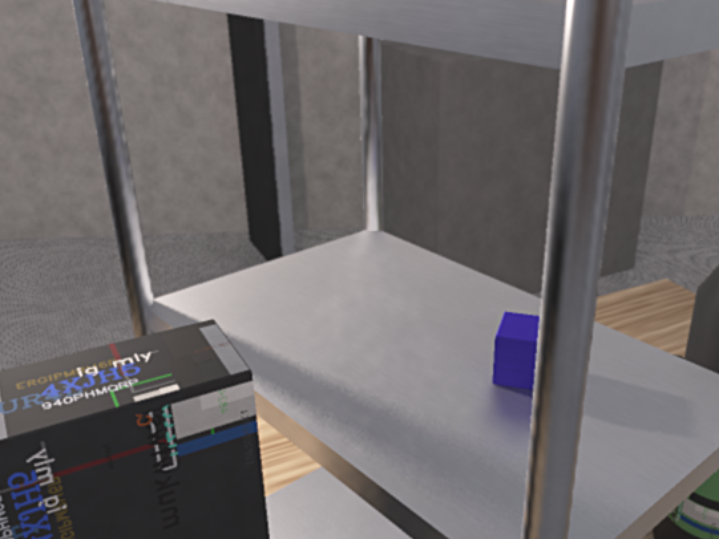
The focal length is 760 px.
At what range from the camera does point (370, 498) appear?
371mm

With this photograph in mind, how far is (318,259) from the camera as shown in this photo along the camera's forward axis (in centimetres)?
60.3

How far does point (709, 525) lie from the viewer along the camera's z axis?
0.572 metres

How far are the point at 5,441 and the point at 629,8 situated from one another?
10.16 inches

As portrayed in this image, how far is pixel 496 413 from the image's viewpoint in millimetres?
409

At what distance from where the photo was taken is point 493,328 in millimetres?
494

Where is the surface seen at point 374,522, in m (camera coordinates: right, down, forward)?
(0.013, 0.216, 0.646)

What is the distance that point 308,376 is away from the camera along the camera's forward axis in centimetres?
45.0

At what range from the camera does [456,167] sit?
86.41 inches

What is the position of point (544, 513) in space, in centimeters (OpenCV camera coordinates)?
(6.5, 8.6, 26.2)

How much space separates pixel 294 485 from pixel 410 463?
1.134 ft

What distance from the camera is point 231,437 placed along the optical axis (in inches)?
13.22

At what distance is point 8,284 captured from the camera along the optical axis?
8.843ft

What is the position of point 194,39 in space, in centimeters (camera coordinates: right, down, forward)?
(-58.2, -81.8, 277.4)
